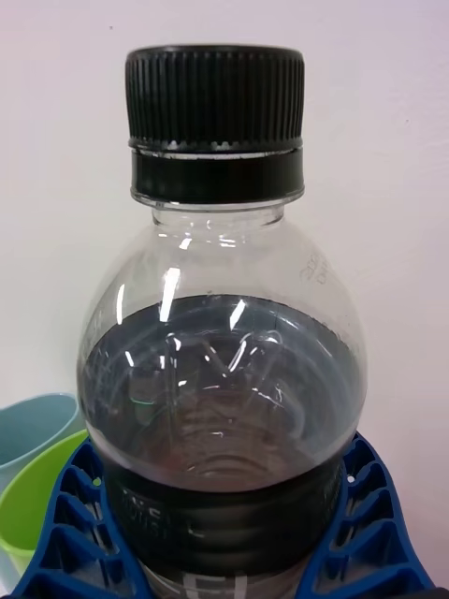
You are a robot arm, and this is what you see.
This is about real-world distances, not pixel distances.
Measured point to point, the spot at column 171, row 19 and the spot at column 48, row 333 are 40.8 cm apart.
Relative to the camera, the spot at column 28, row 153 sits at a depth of 40.2 cm.
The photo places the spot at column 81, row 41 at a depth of 32.7 cm.
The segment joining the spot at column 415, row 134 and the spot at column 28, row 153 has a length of 38.1 cm.
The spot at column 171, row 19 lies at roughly 28.9 cm from the camera.
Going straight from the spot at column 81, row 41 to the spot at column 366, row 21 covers 24.3 cm.
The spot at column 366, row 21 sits 23.8 cm from the camera.
